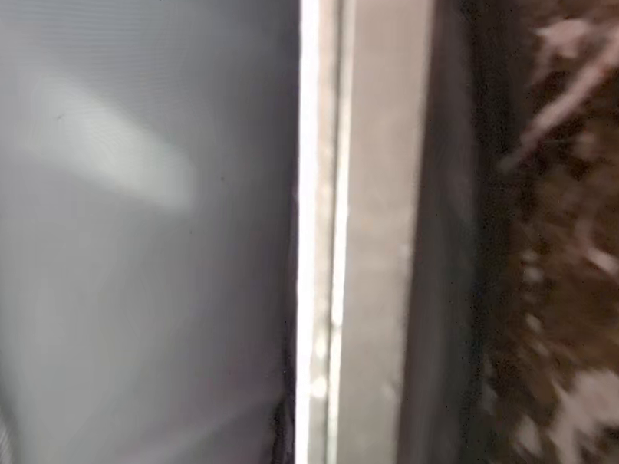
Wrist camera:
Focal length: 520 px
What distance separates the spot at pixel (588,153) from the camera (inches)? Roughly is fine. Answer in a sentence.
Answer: Measured from the camera, the spot at pixel (588,153) is 5 inches away.
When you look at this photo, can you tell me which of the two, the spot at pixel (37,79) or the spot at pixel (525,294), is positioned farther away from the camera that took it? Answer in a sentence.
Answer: Checking the spot at pixel (37,79) against the spot at pixel (525,294), the farther from the camera turns out to be the spot at pixel (525,294).
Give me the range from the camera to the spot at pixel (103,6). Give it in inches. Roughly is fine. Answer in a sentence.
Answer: The camera sees the spot at pixel (103,6) at a depth of 3 inches.
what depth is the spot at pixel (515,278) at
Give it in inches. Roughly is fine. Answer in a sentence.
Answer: The camera sees the spot at pixel (515,278) at a depth of 6 inches.
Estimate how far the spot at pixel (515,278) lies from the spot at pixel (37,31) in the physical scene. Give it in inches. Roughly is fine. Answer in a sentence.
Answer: As the crow flies, the spot at pixel (37,31) to the spot at pixel (515,278) is 5 inches.
